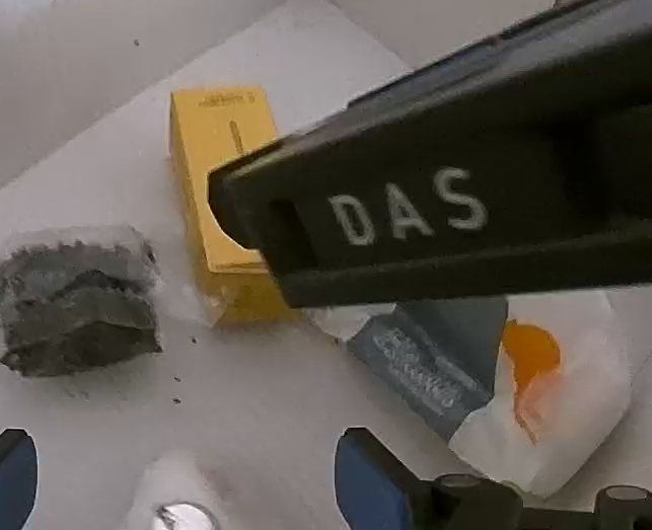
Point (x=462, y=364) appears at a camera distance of 8.3 inches.
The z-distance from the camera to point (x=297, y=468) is 8.7 inches.
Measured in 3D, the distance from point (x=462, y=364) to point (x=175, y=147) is 4.5 inches.
